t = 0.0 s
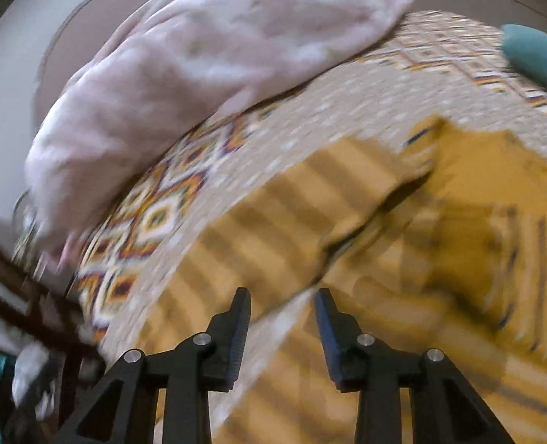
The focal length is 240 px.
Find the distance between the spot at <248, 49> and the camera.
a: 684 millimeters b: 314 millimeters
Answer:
b
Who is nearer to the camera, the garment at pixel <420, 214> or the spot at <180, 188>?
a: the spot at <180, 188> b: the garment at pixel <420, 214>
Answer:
b
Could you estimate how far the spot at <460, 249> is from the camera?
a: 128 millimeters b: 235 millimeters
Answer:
a
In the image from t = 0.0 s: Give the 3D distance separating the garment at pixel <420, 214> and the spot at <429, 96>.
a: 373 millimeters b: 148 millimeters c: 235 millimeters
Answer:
c
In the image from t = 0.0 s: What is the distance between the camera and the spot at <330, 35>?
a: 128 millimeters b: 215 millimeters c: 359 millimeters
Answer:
c
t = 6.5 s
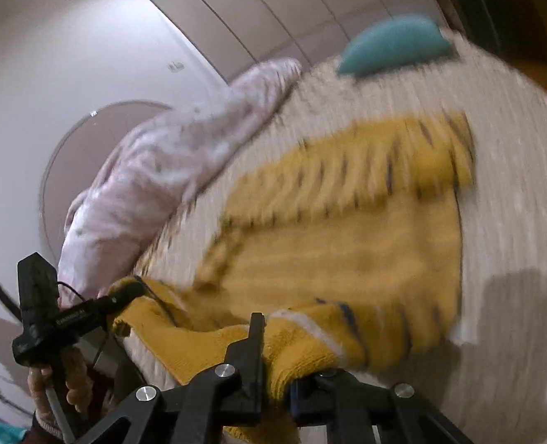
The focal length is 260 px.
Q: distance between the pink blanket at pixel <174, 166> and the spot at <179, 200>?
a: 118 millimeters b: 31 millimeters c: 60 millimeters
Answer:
a
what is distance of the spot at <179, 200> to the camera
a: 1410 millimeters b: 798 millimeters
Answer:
b
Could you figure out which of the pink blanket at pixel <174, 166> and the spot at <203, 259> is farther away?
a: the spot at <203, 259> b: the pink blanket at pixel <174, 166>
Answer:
b
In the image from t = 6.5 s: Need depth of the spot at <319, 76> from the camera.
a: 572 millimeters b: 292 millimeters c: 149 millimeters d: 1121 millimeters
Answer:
d
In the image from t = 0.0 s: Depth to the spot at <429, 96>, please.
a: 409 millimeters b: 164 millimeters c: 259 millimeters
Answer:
c
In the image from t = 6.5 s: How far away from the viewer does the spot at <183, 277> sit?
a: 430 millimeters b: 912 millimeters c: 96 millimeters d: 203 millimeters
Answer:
a
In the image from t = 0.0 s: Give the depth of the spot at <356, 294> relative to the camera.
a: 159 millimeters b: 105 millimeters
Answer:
a
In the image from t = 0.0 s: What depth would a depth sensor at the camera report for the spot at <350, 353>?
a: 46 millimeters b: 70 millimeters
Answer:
b
